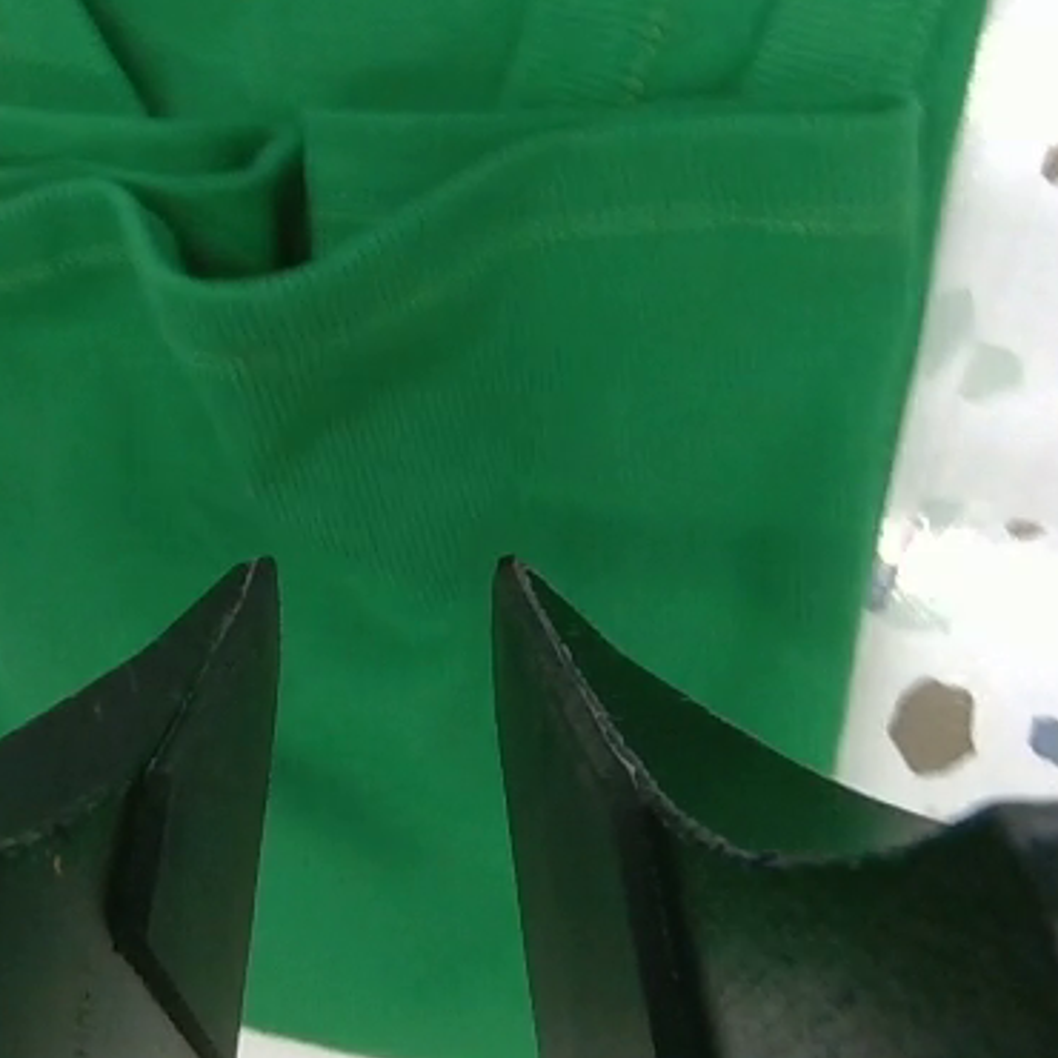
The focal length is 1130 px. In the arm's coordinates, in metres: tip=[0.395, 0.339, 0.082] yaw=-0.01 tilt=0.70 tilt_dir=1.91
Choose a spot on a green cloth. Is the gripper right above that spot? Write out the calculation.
Green cloth: pixel (398, 172)
Going straight down, the gripper lands at: (454, 506)
Error right in the image ≈ -0.009 m
Error up in the image ≈ 0.055 m
Image right, in the arm's axes = (cos(yaw), sin(yaw)) = (cos(-0.01), sin(-0.01)) = (1.000, -0.010)
Image up, in the arm's axes = (-sin(yaw), cos(yaw)) = (0.010, 1.000)
Move = error right × image right + error up × image up = -0.009 × (1.000, -0.010) + 0.055 × (0.010, 1.000) = (-0.008, 0.055) m
Target = tip + move = (0.395, 0.339) + (-0.008, 0.055) = (0.387, 0.394) m
Distance to move = √((-0.008)² + 0.055²) = 0.056 m
Lined up (within 0.02 m)? 0.056 ≥ 0.02, so no
